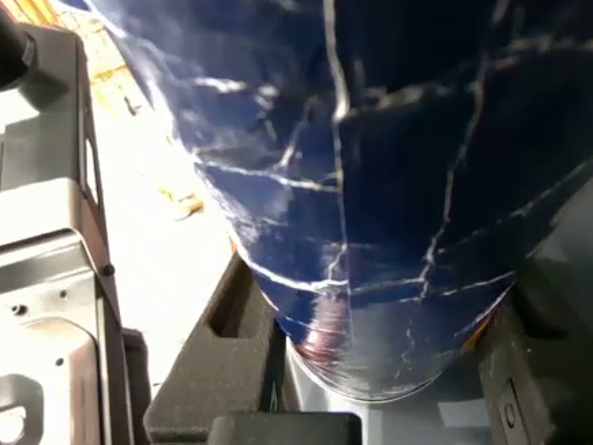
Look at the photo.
[request] Which is the far one, point (x=30, y=306) or point (x=19, y=423)?
[reply] The farther one is point (x=30, y=306).
[request] Which is the far one, point (x=90, y=406) or point (x=85, y=97)?
[reply] The farther one is point (x=85, y=97).
[request] Which is the far one, point (x=63, y=403) or point (x=476, y=408)?
[reply] The farther one is point (x=63, y=403).
[request] Give me the range from the camera to point (x=111, y=317). Use mm.
[reply] About 363 millimeters from the camera.
[request] Any idea how far point (x=85, y=97) is from point (x=90, y=406) (mm)?
[reply] About 277 millimeters apart.
